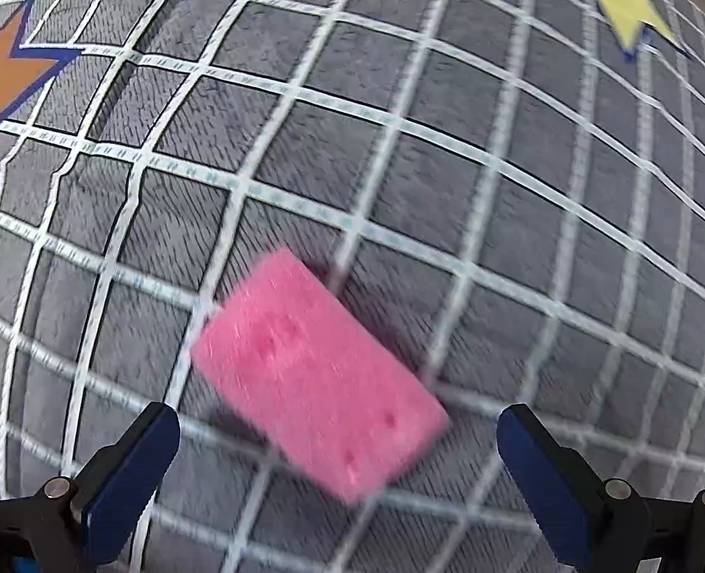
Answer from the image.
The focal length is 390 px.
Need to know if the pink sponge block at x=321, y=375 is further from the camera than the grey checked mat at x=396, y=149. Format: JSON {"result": false}
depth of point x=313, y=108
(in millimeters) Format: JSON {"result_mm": 129}
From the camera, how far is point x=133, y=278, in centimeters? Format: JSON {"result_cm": 12.2}
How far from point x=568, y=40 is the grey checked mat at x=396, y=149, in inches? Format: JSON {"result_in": 4.7}
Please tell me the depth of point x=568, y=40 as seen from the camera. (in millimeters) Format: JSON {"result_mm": 140}
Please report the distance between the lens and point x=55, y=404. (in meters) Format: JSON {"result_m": 0.118}
